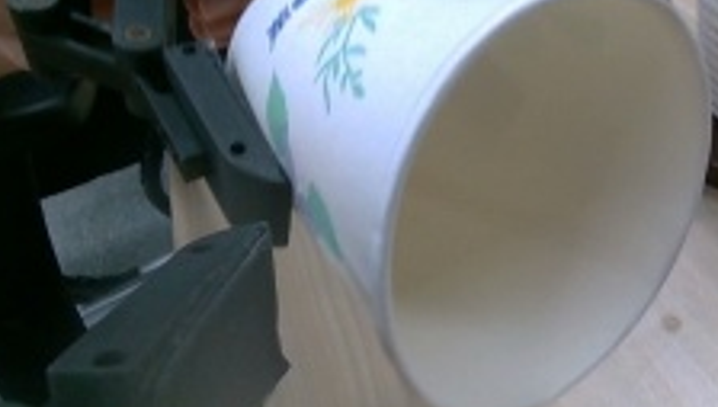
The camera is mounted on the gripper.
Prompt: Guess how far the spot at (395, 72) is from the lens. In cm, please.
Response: I'd say 10 cm.

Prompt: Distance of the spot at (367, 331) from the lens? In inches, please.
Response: The spot at (367, 331) sits about 9 in away.

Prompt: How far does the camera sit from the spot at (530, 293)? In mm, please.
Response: Approximately 128 mm.

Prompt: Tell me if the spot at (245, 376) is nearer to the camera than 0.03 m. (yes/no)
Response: no

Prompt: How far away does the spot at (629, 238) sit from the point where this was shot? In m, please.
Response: Roughly 0.12 m from the viewpoint.

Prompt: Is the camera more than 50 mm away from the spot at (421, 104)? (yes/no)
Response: yes

